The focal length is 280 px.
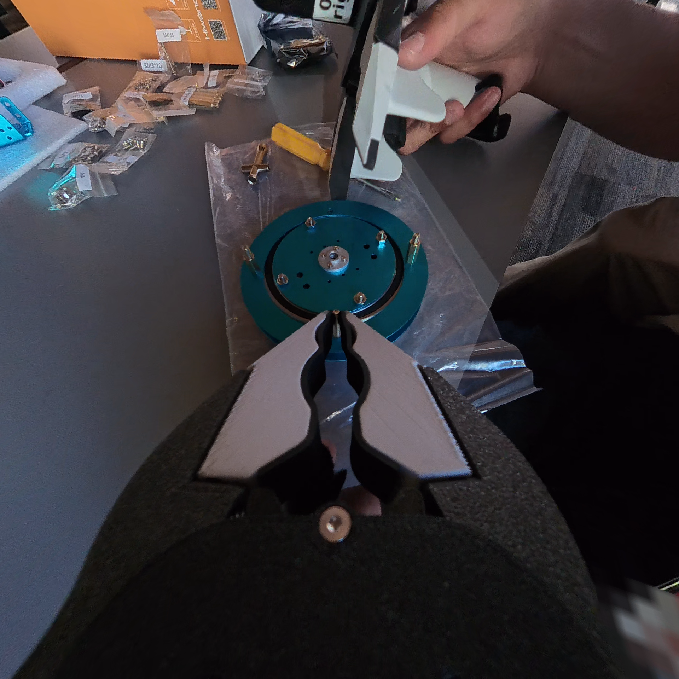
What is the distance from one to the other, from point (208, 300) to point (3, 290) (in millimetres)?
163

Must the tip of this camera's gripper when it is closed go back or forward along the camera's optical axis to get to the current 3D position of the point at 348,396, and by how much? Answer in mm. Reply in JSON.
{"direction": "forward", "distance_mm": 21}

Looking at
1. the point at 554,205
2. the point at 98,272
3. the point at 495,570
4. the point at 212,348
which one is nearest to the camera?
the point at 495,570

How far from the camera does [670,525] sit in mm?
232

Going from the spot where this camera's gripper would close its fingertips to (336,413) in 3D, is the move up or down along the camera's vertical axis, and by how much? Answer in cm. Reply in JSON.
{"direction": "down", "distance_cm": 5.9}

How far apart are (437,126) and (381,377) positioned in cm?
24.8

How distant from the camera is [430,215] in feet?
0.767

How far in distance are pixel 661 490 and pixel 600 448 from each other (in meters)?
0.046

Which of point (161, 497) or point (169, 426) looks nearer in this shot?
point (161, 497)

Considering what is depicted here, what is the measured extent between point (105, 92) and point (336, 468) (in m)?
0.493

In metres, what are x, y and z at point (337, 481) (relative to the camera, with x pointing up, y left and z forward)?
(-0.077, 0.001, 0.155)

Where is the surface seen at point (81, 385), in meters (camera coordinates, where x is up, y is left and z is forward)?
(-0.030, 0.166, 0.184)

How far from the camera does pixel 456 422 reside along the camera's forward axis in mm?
76

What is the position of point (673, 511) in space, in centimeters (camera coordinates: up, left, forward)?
(-14.1, -27.4, 23.4)

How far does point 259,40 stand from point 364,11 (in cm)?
26.2

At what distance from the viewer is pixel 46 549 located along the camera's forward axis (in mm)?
147

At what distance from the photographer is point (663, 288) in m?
0.324

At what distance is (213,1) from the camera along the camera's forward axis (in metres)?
0.300

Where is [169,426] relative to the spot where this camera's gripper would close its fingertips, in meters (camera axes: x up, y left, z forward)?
(-0.067, 0.103, 0.019)

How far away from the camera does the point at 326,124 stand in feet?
0.959

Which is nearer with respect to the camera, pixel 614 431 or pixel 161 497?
pixel 161 497

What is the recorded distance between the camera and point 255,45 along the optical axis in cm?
35.4

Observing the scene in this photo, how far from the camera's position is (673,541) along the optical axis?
22.7 cm

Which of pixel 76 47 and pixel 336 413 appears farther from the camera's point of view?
pixel 76 47

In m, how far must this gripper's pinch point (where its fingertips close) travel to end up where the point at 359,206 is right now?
0.096

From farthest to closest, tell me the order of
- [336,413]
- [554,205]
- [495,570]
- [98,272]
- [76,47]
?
1. [554,205]
2. [76,47]
3. [98,272]
4. [336,413]
5. [495,570]

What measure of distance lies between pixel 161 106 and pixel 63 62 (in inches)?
8.93
